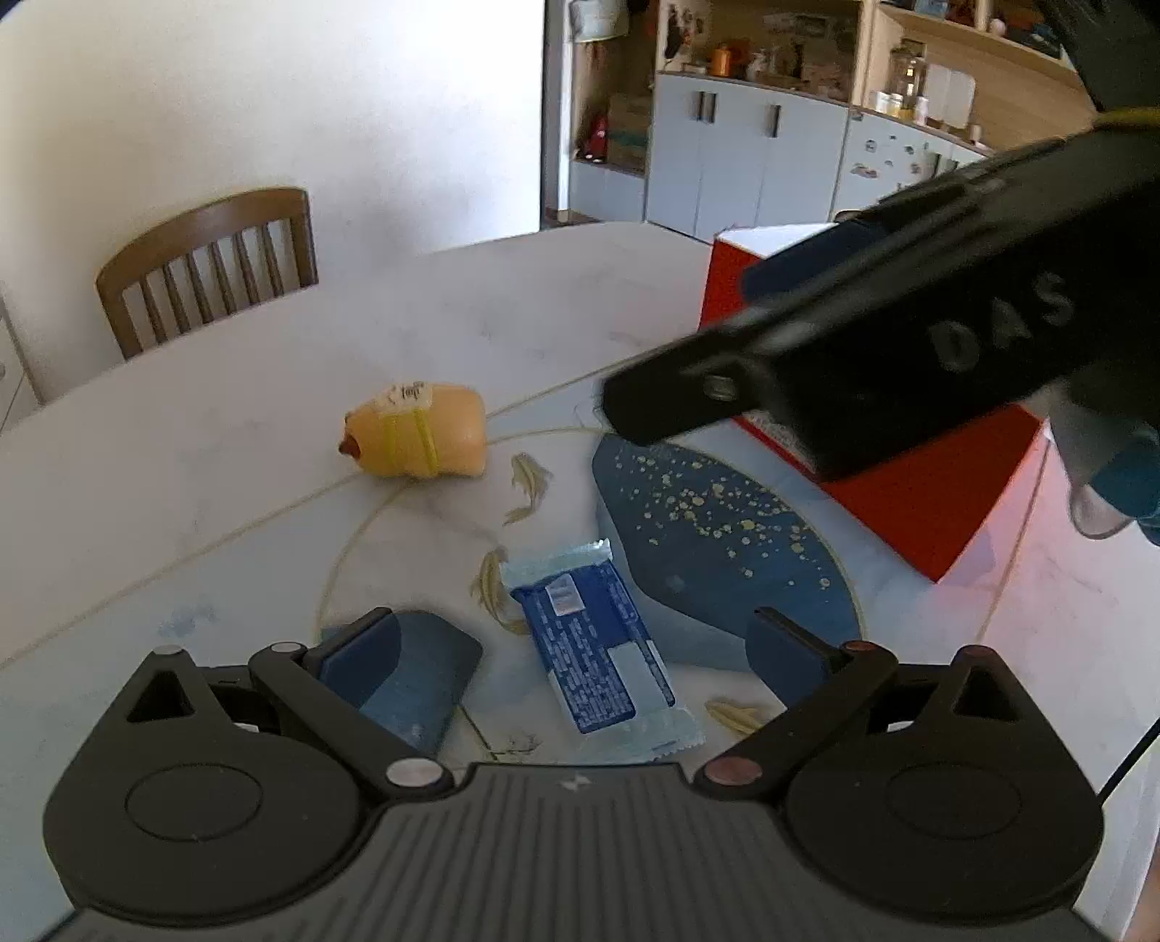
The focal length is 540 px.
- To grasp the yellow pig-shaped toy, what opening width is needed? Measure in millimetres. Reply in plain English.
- About 49 mm, judging by the image.
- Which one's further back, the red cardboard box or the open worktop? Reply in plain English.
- It would be the open worktop.
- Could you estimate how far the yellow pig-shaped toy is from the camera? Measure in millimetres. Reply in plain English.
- It's roughly 254 mm from the lens.
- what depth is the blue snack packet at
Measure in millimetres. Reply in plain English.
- Approximately 199 mm.
